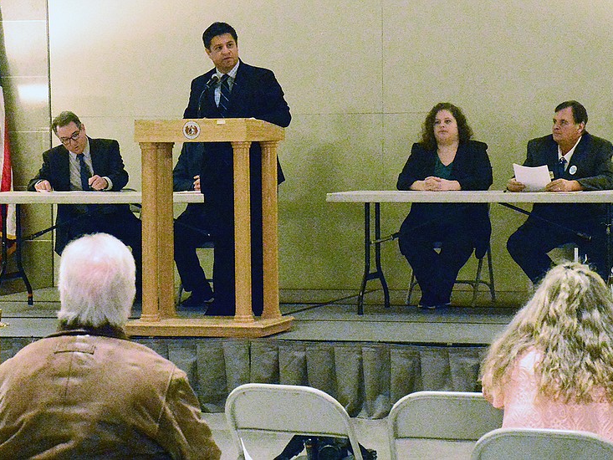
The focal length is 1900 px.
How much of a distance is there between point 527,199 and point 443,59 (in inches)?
149

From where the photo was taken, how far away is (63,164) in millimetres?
12383

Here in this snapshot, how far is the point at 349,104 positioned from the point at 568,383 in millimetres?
9214

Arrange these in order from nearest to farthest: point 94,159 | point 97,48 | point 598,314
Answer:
1. point 598,314
2. point 94,159
3. point 97,48

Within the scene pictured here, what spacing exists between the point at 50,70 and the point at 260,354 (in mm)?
6162

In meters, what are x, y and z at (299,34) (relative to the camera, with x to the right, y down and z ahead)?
(-0.05, -1.44, 14.06)

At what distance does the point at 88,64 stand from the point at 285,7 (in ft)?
5.50

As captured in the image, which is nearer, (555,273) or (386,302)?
(555,273)

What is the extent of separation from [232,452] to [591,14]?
600cm

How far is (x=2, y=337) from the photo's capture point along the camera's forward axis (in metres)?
9.52

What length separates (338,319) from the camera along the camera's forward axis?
10517mm

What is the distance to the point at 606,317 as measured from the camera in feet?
16.8

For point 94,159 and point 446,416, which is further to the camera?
point 94,159

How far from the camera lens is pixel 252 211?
9632mm

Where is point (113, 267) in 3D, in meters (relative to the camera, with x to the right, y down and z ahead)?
(-0.45, 0.09, 4.43)

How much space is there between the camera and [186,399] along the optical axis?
4.36 metres

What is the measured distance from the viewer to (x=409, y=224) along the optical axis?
1175 centimetres

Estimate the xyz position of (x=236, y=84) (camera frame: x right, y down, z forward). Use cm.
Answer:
(-37, -77, 998)

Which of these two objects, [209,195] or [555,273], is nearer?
[555,273]

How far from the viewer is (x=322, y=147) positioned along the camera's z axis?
46.3 ft

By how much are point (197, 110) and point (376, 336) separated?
1729 millimetres

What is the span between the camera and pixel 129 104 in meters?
14.6

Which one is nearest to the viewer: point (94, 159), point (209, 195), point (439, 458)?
point (439, 458)
